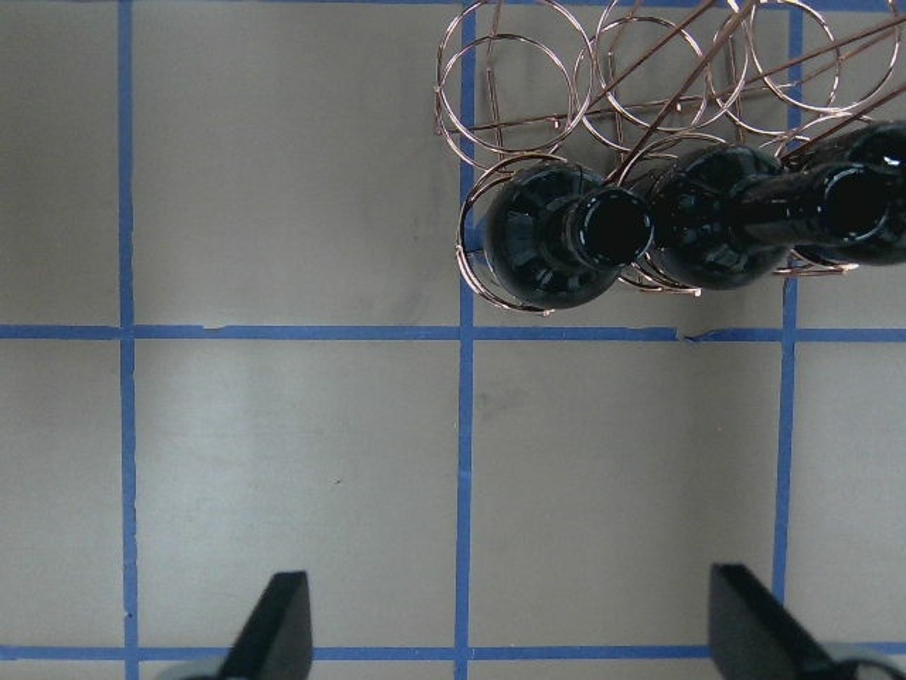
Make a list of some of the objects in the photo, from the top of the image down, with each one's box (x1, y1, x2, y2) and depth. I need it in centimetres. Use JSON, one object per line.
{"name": "copper wire bottle rack", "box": [435, 0, 906, 314], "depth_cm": 46.8}
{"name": "dark glass bottle", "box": [636, 144, 885, 289], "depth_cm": 29.1}
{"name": "dark glass bottle", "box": [480, 162, 653, 309], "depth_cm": 27.3}

